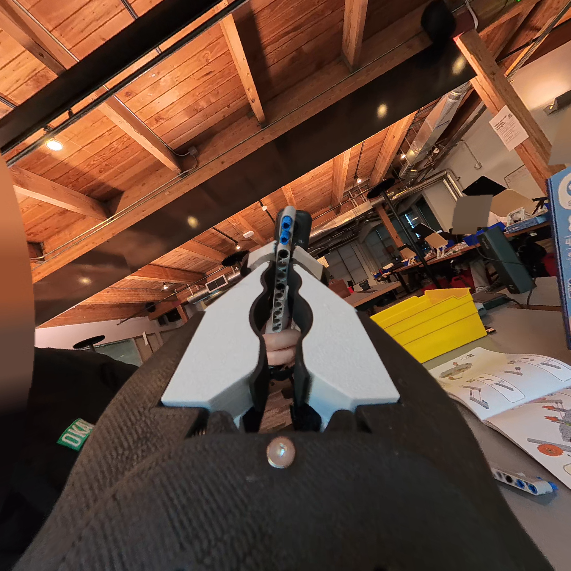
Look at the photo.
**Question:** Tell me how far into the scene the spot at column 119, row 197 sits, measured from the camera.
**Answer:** 338 centimeters

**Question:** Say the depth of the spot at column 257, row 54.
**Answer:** 247 centimeters

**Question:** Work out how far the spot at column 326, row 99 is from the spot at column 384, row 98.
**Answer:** 68 centimeters

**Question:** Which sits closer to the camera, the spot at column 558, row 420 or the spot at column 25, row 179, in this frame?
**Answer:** The spot at column 558, row 420

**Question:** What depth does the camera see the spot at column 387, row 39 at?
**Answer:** 286 centimeters

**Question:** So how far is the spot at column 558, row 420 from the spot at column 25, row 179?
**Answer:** 385 centimeters

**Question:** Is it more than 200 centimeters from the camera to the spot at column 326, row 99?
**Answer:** Yep

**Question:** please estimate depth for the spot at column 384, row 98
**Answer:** 285 centimeters

